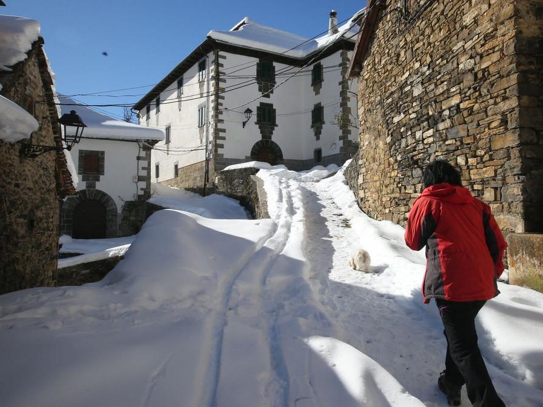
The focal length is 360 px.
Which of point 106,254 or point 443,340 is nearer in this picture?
point 443,340

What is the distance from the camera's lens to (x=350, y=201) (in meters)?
9.73

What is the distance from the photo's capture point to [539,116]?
394 centimetres

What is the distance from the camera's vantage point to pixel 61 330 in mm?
3042

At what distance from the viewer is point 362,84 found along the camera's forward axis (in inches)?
354

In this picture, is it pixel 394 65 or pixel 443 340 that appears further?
pixel 394 65

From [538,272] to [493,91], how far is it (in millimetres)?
2326

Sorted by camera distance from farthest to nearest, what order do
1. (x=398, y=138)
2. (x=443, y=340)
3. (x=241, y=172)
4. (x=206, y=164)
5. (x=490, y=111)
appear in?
(x=206, y=164) > (x=241, y=172) > (x=398, y=138) > (x=490, y=111) > (x=443, y=340)

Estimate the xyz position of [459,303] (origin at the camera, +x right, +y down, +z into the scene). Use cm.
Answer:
(113, 60, 206)

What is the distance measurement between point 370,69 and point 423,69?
264cm

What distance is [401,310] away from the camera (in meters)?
3.72

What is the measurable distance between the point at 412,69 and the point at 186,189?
17.8 metres

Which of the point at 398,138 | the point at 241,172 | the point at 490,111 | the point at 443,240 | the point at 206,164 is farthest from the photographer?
the point at 206,164

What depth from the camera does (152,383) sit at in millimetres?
2411

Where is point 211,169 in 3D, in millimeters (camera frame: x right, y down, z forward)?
(-3173, -1820, 19519)

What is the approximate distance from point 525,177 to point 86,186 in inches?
679

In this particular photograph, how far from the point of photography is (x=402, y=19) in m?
6.73

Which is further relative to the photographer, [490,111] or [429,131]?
[429,131]

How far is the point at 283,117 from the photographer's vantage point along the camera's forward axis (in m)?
20.9

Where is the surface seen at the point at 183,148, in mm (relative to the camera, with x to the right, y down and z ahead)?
(-5469, -3468, 23050)

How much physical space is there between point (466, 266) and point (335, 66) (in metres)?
19.0

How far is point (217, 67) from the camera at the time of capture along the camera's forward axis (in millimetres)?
19428

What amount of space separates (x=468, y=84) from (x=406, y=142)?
1917 millimetres
